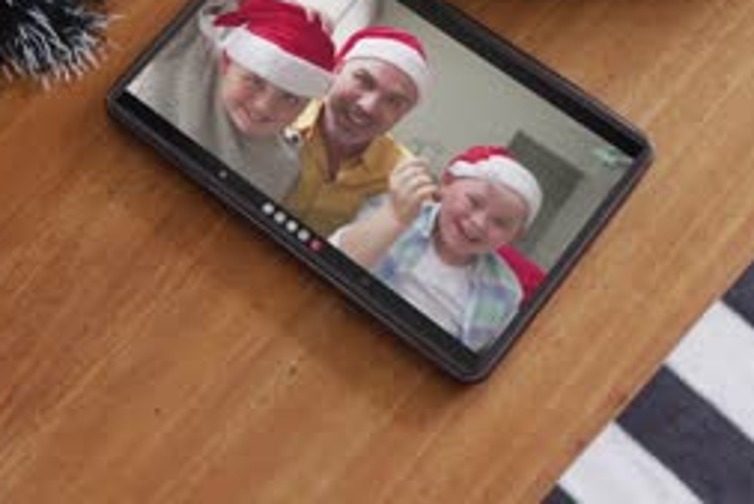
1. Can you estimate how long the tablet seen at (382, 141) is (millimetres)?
Probably 227 mm.
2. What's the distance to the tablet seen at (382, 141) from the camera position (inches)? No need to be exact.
It's roughly 42 in from the lens.
